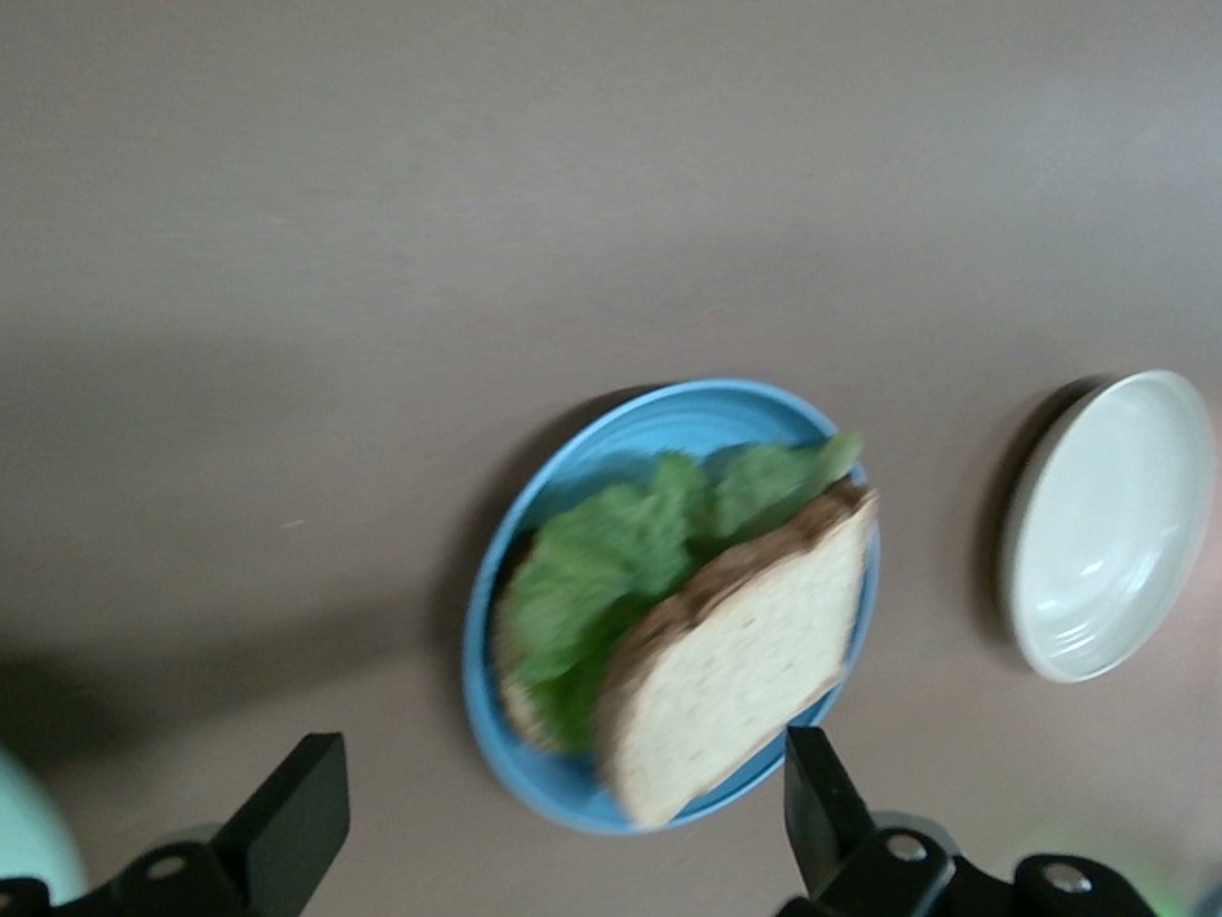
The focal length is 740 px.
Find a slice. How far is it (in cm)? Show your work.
Position in the image: (739, 650)
Edge pixels: (600, 769), (868, 541)
Size in pixels = √((868 - 600)² + (769 - 541)²) = 352 px
Real size ≈ 13.9 cm
Depth = focal length · real size / size in pixels = 740 · 13.9 / 352 = 29.2 cm
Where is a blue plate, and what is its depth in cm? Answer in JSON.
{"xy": [697, 419], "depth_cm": 30.9}
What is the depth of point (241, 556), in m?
0.245
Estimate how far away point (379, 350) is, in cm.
25.3
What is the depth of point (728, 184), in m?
0.303
